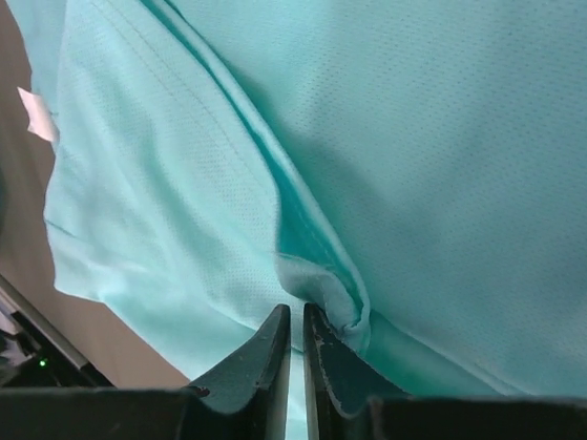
Question: How far off is the white label from the hand's fingertips, in cm? Return JSON.
Answer: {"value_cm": 17.7}

Question: For the next grasp on the cloth at pixel 419,168, shift left or shift right? Return JSON.
Answer: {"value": "right"}

